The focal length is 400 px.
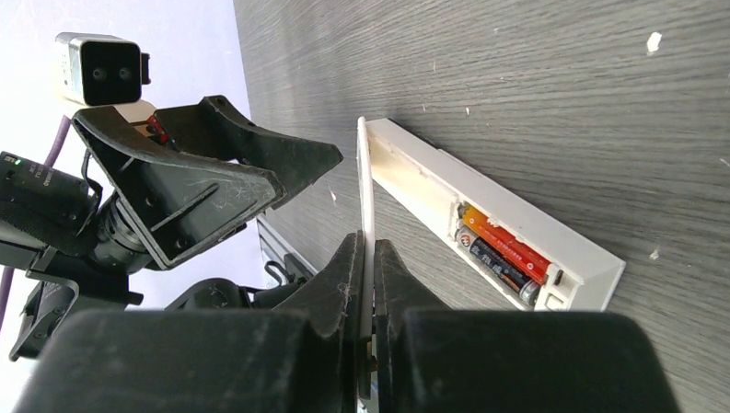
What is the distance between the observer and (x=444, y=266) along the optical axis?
22.3 centimetres

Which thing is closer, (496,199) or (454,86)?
(496,199)

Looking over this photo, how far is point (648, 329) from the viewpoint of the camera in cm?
12.4

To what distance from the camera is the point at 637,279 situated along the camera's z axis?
0.124 meters

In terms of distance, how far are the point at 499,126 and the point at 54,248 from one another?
0.317m

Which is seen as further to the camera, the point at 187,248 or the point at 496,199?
the point at 187,248

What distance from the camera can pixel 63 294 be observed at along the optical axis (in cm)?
31.2

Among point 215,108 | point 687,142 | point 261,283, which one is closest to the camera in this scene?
point 687,142

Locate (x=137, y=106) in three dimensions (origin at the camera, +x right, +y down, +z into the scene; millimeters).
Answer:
(-157, -69, 276)

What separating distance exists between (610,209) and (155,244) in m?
0.226

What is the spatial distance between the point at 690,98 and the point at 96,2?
71.0cm

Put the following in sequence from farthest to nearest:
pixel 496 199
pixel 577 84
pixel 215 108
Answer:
pixel 215 108 > pixel 496 199 > pixel 577 84

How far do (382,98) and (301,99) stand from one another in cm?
16.2

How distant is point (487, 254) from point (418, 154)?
0.212ft

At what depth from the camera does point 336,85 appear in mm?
308

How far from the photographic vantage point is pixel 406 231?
0.254m

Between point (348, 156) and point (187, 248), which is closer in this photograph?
point (187, 248)

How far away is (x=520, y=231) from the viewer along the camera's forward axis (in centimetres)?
13.5

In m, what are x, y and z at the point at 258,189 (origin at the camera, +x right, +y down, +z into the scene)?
(-0.056, -0.009, 0.210)

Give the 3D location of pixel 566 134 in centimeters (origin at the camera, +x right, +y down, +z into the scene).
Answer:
(7.1, -2.5, 13.8)

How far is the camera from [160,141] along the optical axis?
26.8 cm

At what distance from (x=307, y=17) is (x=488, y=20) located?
219 mm

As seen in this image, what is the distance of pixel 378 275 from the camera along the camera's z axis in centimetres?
10.5
